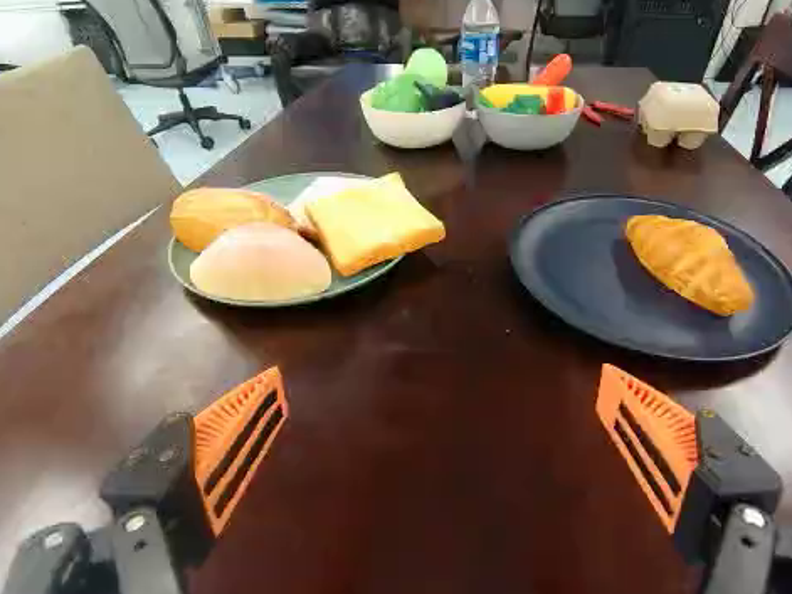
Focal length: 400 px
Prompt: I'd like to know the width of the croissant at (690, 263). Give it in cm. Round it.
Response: 7 cm

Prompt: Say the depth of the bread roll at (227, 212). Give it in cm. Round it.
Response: 38 cm

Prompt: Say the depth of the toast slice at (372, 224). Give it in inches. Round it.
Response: 16 in

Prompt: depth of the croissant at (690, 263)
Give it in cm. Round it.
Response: 35 cm

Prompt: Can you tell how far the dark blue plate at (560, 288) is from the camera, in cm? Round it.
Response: 37 cm

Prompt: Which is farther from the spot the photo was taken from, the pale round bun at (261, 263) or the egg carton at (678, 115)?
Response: The egg carton

